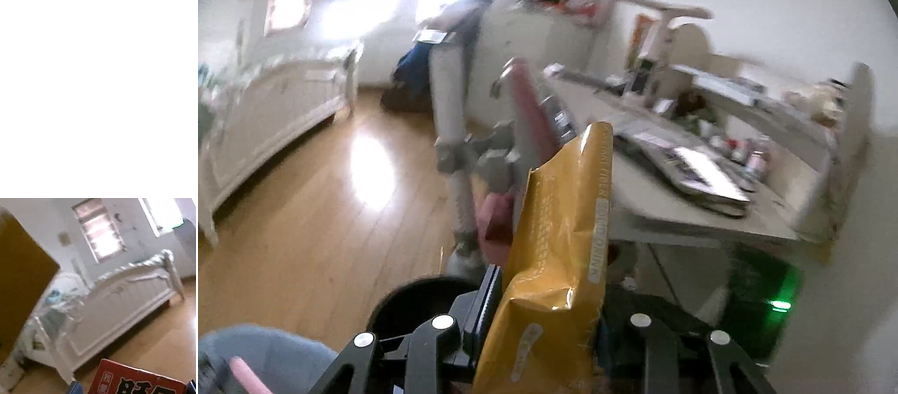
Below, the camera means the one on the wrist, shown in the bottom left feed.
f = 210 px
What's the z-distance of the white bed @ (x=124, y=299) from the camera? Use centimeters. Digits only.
213.7
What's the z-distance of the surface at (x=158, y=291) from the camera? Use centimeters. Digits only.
245.8
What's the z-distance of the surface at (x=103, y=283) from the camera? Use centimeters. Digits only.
200.9
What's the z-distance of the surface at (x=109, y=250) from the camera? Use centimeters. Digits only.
426.2
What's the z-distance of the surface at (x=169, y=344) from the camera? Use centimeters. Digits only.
167.3
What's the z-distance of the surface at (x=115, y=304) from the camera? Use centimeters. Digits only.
207.3
